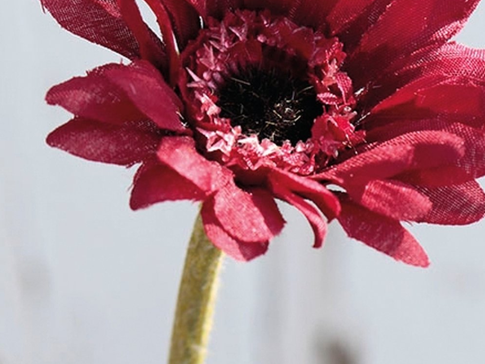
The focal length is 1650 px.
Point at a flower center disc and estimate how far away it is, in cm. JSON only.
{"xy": [270, 98], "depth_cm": 34.8}
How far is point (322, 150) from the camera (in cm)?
33.7
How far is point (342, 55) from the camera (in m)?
0.348
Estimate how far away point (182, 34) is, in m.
0.344
